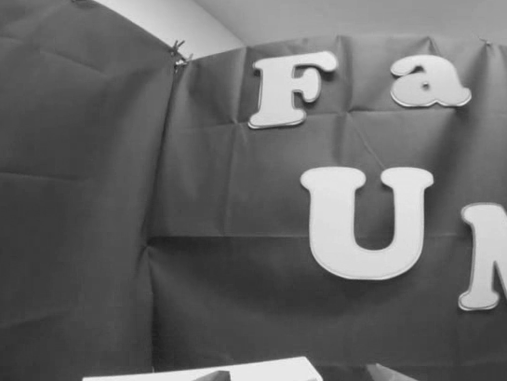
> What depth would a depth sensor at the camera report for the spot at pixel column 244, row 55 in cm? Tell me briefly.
The depth is 111.1 cm.
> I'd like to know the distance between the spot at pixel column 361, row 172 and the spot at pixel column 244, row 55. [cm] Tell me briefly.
73.8 cm or so.
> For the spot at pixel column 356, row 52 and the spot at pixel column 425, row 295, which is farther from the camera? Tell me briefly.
The spot at pixel column 356, row 52 is the more distant one.
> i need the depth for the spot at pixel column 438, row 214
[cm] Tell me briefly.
68.4 cm, roughly.
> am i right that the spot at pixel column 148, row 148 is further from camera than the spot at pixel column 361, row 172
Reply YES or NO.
YES.
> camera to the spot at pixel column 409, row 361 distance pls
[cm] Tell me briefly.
The spot at pixel column 409, row 361 sits about 58.9 cm away.
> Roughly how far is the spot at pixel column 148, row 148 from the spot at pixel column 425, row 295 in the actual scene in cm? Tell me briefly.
I'd say 103.2 cm.
